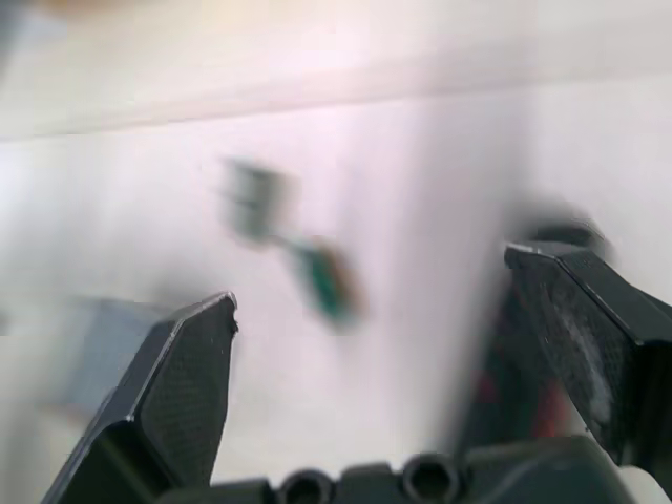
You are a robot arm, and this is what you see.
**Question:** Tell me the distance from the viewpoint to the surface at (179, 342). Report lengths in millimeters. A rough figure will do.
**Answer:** Roughly 77mm

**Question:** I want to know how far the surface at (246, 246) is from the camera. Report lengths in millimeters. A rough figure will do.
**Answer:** Roughly 265mm

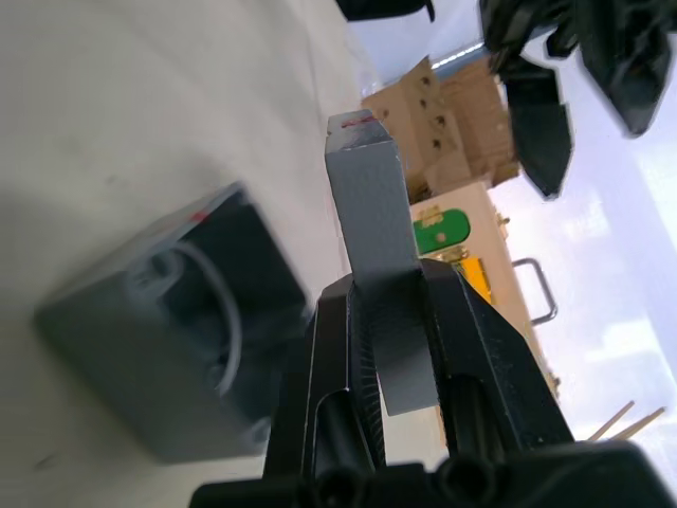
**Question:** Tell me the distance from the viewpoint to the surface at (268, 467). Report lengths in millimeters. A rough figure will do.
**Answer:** Roughly 59mm

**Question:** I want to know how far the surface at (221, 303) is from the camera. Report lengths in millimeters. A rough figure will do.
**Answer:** Roughly 177mm

